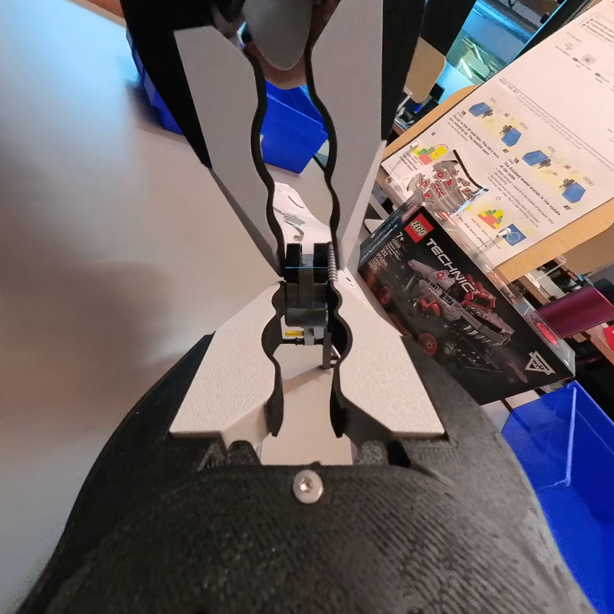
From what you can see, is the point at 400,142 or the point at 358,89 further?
the point at 400,142

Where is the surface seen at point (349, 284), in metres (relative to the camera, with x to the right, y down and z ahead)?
(0.066, -0.036, 0.400)

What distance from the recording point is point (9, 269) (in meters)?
0.181

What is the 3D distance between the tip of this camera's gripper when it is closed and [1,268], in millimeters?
215

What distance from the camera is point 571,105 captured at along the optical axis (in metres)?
0.405

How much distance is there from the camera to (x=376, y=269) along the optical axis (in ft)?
1.373

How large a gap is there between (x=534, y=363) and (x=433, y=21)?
2.119 metres

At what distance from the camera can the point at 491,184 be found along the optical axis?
1.413ft

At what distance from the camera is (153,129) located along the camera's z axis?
0.360 metres

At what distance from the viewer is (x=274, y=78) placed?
5.17 inches

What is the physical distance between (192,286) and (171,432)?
213 mm

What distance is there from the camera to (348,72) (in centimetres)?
9.3

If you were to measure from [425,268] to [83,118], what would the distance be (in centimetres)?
46.4

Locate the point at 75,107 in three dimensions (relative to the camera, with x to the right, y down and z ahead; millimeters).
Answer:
(-273, -235, 304)

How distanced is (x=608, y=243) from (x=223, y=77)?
1775mm

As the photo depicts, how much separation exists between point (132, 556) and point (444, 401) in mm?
73

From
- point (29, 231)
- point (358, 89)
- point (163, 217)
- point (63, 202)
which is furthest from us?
point (163, 217)

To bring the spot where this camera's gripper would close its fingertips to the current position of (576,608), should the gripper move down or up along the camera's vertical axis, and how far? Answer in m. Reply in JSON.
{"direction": "down", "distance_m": 0.061}

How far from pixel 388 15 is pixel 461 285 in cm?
31.3

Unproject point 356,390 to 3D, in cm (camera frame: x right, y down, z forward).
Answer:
(1.4, 2.4, 7.3)

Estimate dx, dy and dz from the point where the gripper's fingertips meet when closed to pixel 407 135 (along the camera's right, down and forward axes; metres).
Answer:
(0.195, -0.316, 0.344)

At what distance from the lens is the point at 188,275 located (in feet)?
0.847

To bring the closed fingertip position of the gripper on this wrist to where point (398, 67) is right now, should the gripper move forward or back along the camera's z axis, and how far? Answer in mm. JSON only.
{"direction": "back", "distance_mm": 60}

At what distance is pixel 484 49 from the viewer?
4.699m

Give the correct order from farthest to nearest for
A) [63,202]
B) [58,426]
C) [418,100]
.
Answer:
[418,100], [63,202], [58,426]

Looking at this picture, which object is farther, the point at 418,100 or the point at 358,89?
the point at 418,100
